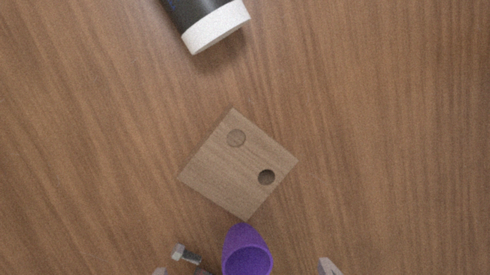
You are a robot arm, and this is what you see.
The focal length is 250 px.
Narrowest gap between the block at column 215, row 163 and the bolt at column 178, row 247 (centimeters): 7
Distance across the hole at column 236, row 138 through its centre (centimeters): 2
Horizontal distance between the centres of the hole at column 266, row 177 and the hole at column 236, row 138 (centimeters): 5
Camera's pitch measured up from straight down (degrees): 18
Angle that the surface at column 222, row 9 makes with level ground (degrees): 15
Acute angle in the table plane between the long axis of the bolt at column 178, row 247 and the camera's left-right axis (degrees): 35
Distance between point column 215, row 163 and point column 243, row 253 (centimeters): 12
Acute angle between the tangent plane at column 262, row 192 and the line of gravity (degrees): 90
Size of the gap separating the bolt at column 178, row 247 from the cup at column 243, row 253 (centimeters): 3
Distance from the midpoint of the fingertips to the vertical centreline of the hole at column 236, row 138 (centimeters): 4
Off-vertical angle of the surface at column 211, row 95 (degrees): 90
